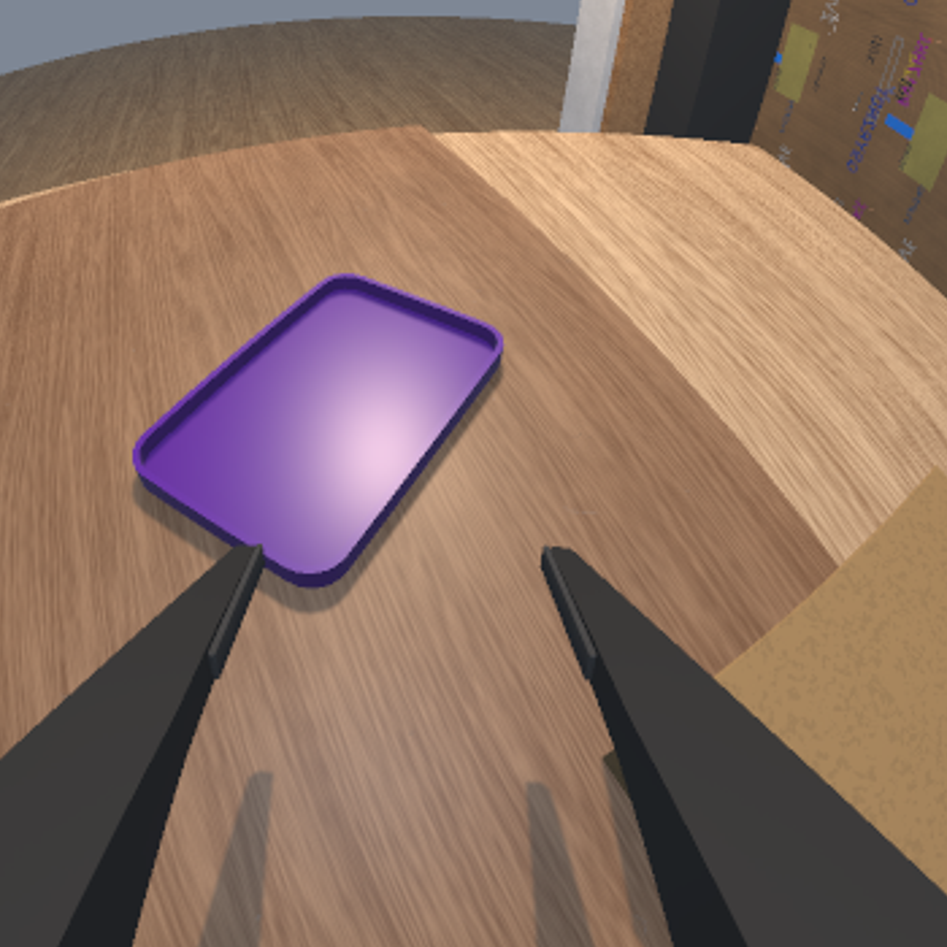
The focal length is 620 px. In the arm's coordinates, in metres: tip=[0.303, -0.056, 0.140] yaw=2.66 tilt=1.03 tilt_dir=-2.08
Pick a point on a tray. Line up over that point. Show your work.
Tray: at (320, 423)
Where the gripper would land if it went straight down: (396, 637)
Error right in the image ≈ -0.030 m
Error up in the image ≈ 0.086 m
Image right, in the arm's axes = (cos(yaw), sin(yaw)) = (cos(2.66), sin(2.66)) = (-0.886, 0.463)
Image up, in the arm's axes = (-sin(yaw), cos(yaw)) = (-0.463, -0.886)
Move = error right × image right + error up × image up = -0.030 × (-0.886, 0.463) + 0.086 × (-0.463, -0.886) = (-0.013, -0.090) m
Target = tip + move = (0.303, -0.056) + (-0.013, -0.090) = (0.290, -0.146) m
Length of the move = √((-0.013)² + (-0.090)²) = 0.091 m
Already lined up (within 0.02 m)? 0.091 ≥ 0.02, so no
